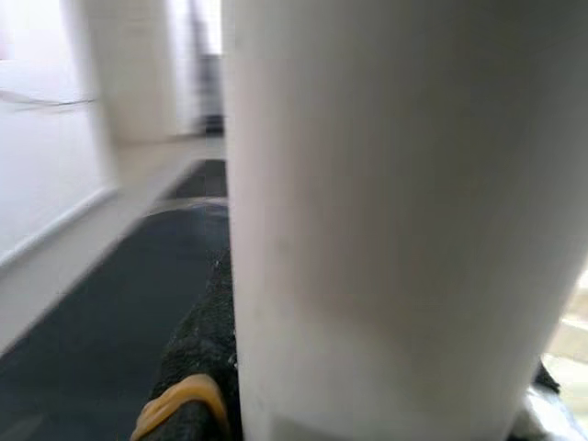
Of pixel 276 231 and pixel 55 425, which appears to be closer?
pixel 276 231

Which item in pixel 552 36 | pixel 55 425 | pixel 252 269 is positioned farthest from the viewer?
pixel 55 425

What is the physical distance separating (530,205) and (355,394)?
1.43 inches

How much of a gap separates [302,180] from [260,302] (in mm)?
22

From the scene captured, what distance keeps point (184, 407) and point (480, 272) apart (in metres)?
0.050

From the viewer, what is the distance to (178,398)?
6.1cm

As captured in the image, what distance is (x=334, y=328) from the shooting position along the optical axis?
51 mm

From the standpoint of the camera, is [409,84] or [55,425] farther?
[55,425]

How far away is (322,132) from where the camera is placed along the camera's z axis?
41 millimetres

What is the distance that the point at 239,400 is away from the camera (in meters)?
0.064

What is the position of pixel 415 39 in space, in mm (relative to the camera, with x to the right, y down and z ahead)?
(12, -17, 35)

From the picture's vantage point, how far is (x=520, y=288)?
45 mm

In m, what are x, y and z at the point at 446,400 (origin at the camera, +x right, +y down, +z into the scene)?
(0.022, 0.027, 0.054)

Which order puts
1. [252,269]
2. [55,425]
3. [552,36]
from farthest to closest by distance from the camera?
1. [55,425]
2. [252,269]
3. [552,36]

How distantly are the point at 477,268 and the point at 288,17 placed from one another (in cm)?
3.5

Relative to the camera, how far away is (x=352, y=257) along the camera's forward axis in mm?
46

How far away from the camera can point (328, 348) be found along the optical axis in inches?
2.10

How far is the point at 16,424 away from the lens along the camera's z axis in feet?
0.857

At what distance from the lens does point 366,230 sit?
44mm

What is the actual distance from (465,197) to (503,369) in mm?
30

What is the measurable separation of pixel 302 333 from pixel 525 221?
0.106 ft

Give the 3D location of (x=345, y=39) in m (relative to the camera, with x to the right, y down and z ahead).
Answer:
(0.005, -0.017, 0.037)

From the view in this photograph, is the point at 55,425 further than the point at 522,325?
Yes
